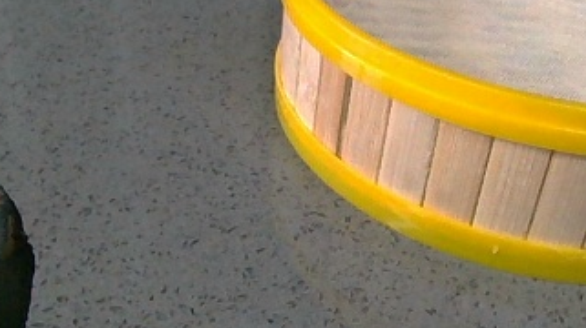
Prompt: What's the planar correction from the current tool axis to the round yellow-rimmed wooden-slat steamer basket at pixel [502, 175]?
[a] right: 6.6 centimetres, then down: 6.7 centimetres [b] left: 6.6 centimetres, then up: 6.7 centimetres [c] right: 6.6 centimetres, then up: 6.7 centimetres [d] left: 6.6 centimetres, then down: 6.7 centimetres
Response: a

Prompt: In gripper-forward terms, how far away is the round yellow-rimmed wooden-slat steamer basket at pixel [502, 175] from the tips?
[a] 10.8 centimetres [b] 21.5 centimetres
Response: a

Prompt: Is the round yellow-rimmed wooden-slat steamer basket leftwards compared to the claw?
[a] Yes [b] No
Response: b

